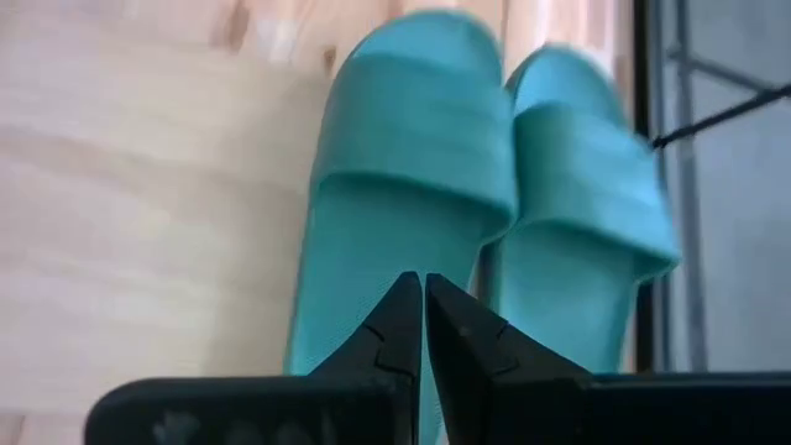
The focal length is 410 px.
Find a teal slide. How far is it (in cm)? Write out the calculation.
Location: (413, 181)
Opposite edges: (312, 184), (516, 213)
Size in the image = √((516 − 312)² + (213 − 184)²) = 206 px
Physical size ≈ 9.7 cm
Distance from the camera = focal length × physical size ÷ size in the image = 410 × 9.7 ÷ 206 = 19.3 cm
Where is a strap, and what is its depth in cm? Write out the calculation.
Location: (415, 125)
Opposite edges: (323, 116), (513, 164)
Size in the image = √((513 − 323)² + (164 − 116)²) = 196 px
Physical size ≈ 9.8 cm
Distance from the camera = focal length × physical size ÷ size in the image = 410 × 9.8 ÷ 196 = 20.5 cm
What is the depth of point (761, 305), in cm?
147.7
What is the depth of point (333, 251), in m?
0.20
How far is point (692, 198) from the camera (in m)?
1.49
